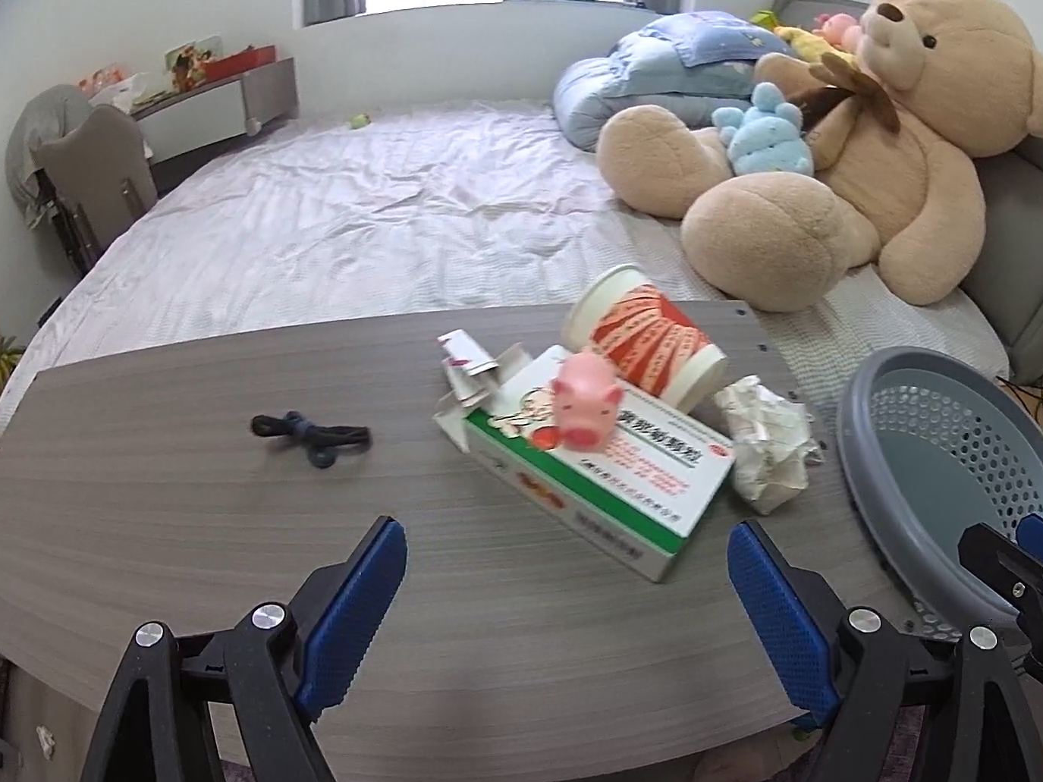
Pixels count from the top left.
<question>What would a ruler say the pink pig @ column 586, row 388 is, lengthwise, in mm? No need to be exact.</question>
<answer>48</answer>
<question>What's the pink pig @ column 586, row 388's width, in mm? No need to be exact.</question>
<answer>31</answer>
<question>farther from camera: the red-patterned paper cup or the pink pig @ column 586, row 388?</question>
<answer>red-patterned paper cup</answer>
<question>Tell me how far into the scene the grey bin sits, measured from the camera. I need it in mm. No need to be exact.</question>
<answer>355</answer>
